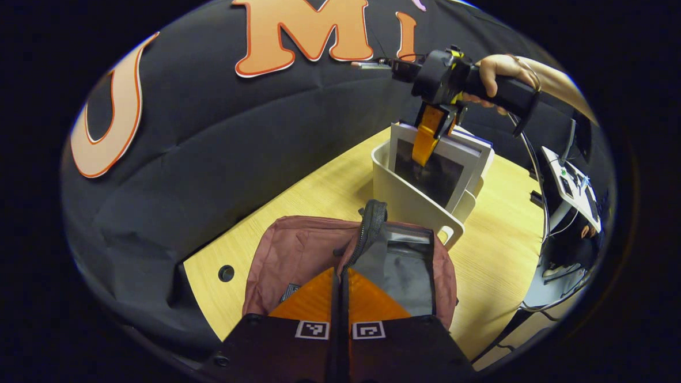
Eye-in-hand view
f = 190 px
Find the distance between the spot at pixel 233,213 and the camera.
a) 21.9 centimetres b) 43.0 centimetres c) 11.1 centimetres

b

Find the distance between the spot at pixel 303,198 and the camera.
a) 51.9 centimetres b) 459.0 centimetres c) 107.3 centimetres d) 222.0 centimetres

a

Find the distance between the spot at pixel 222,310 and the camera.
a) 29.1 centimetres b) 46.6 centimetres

a

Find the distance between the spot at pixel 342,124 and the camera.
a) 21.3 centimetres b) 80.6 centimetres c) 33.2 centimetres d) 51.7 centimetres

d

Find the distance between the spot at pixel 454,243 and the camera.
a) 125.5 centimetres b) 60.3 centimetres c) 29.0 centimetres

c

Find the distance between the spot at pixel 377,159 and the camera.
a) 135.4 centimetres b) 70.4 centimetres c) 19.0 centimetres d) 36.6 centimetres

d

